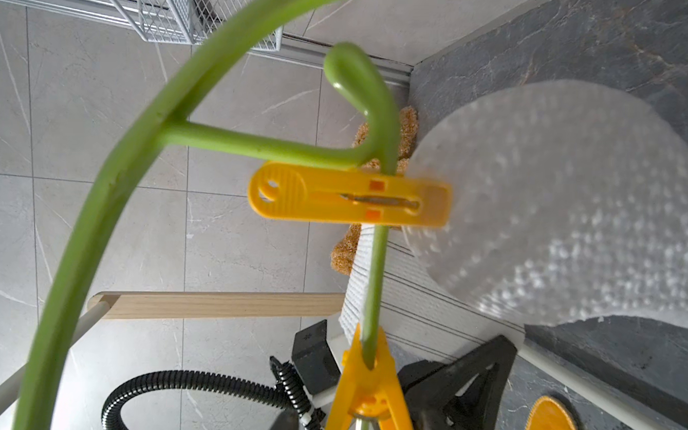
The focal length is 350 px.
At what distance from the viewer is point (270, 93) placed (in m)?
0.725

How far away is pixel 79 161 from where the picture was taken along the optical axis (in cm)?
66.2

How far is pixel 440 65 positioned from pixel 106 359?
2.739ft

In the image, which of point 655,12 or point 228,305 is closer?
point 655,12

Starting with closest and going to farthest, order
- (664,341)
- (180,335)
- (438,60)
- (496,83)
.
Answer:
(664,341) → (496,83) → (438,60) → (180,335)

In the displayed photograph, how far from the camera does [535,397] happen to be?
0.353 metres

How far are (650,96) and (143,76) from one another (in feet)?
2.451

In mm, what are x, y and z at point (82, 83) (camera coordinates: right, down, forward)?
(-460, -215, 648)

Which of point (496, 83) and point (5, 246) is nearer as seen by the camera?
point (496, 83)

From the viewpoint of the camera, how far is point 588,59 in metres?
0.325

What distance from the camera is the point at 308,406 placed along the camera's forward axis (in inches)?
8.60

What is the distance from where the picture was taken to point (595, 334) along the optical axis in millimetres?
296

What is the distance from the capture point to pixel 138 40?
66.1cm

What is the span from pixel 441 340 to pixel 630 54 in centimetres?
27.9

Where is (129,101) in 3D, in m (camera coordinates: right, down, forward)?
(-0.393, -0.194, 0.669)

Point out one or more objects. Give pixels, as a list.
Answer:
- yellow clip [351, 199]

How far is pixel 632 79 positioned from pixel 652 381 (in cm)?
22.9

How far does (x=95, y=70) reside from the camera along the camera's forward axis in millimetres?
650
